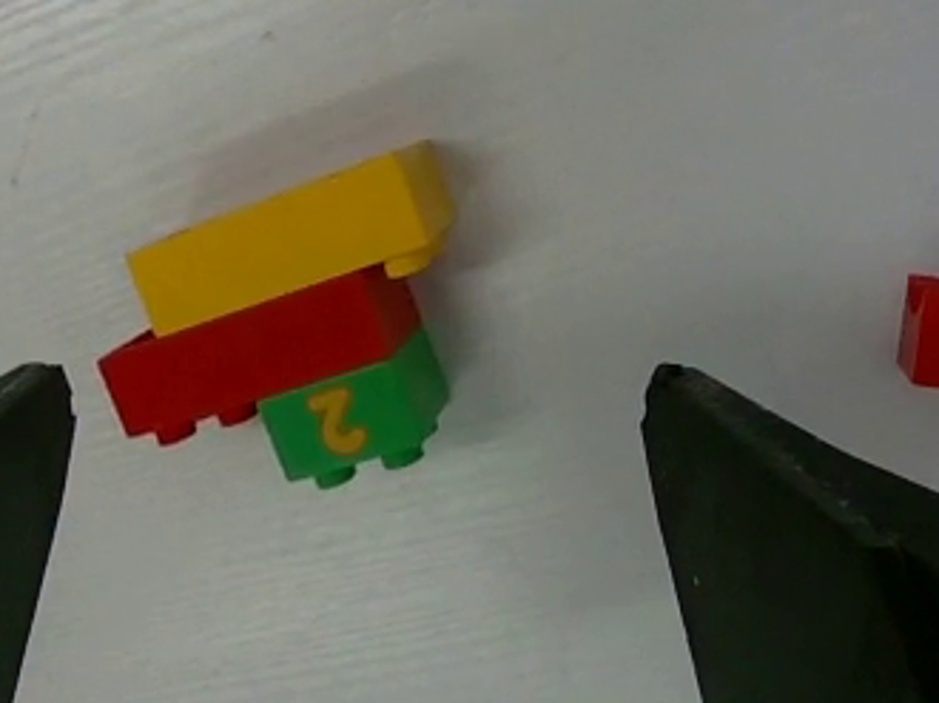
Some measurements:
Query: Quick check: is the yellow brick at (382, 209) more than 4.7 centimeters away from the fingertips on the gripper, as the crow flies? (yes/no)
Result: Yes
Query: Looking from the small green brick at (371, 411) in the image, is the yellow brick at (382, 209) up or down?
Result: up
